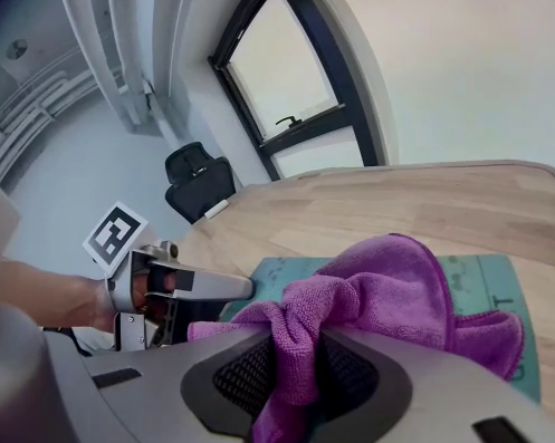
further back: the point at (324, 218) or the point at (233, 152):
the point at (233, 152)
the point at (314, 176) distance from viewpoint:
557 millimetres
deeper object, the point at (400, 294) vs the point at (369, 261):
the point at (369, 261)
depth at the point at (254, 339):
74 millimetres
